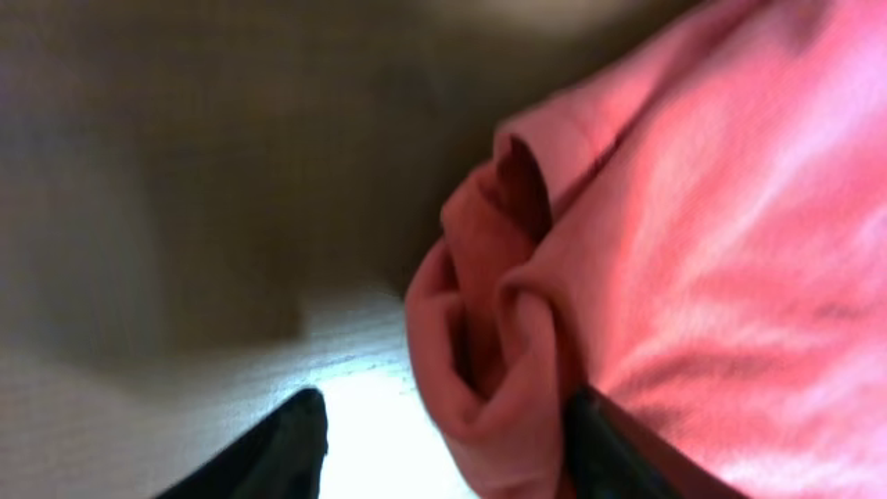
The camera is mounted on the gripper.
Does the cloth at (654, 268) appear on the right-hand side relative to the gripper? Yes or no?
Yes
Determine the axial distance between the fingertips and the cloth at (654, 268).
1.5 inches
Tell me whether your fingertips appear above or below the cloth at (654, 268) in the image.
Below
